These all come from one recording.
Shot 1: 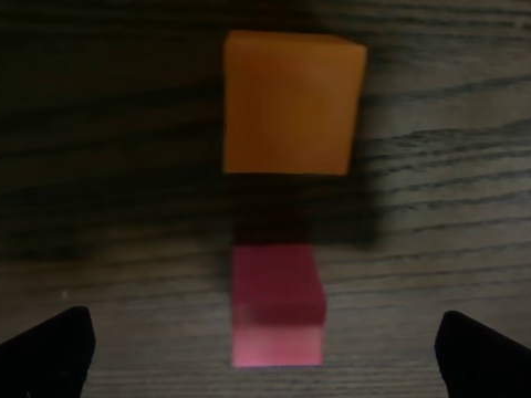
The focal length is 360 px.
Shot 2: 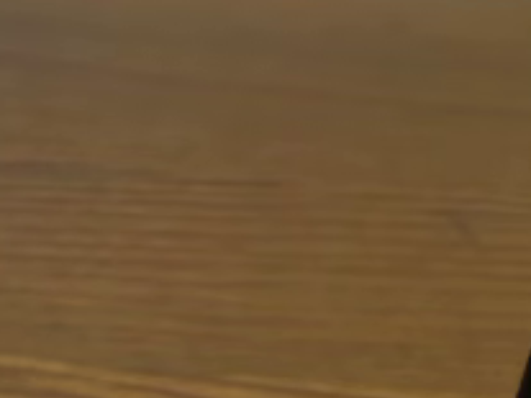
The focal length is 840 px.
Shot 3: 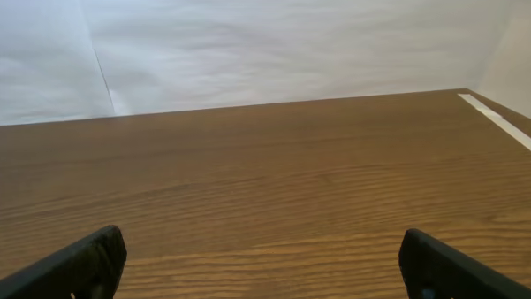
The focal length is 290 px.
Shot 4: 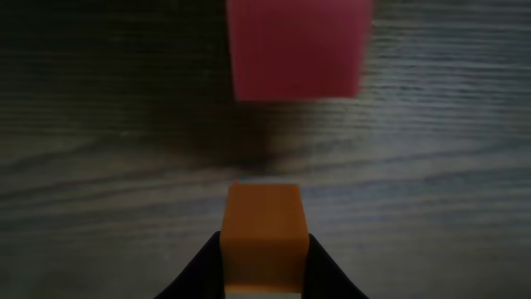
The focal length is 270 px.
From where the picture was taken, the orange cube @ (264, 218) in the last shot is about 8.4cm away.
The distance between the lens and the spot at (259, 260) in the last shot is 7.9cm.
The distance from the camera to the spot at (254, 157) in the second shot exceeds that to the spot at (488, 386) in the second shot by 9.4cm.
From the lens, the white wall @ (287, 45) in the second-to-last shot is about 58.4cm away.
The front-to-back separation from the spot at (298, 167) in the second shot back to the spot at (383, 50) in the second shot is 11.2cm.
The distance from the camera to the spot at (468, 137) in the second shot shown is 47.8cm.
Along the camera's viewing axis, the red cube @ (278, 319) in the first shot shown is 9.2cm out.
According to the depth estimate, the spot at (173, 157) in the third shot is 47.0cm from the camera.
